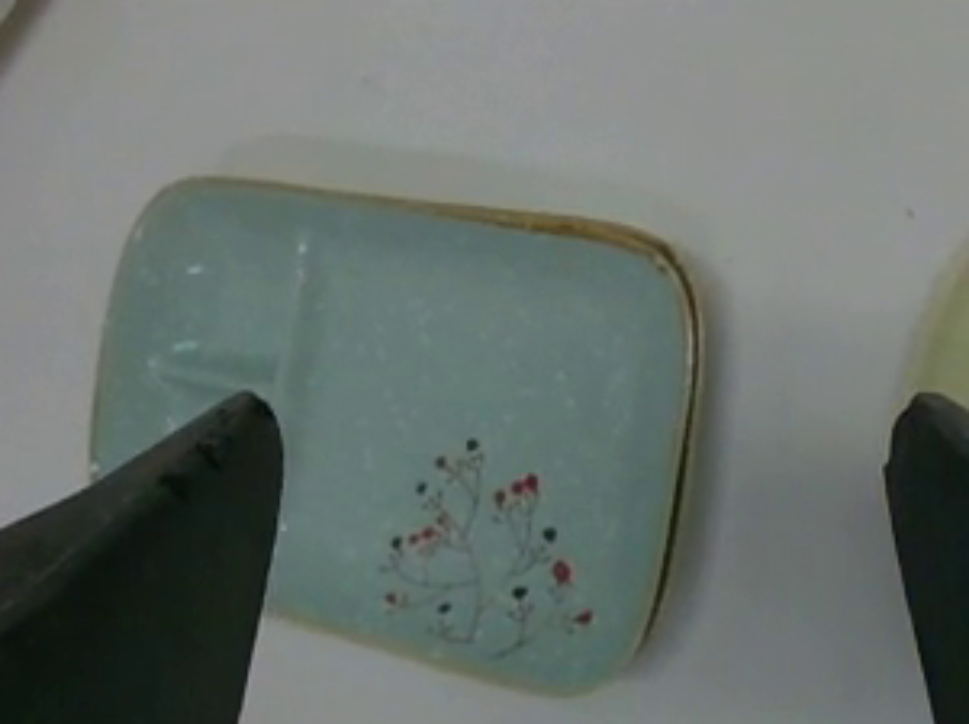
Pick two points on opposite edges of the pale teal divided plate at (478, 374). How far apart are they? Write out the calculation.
Real size ≈ 13.3 cm
Edges: (354, 636), (426, 208)
Size in the image = √((426 − 354)² + (636 − 208)²) = 434 px
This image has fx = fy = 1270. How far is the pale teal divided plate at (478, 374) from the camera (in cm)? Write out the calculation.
Distance = focal length × real size / size in the image = 1270 × 13.3 / 434 = 38.9 cm
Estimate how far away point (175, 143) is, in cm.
49.3
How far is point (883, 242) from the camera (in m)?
0.353
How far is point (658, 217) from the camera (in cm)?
38.8
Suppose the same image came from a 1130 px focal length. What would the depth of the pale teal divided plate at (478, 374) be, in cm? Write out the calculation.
Distance = focal length × real size / size in the image = 1130 × 13.3 / 434 = 34.6 cm
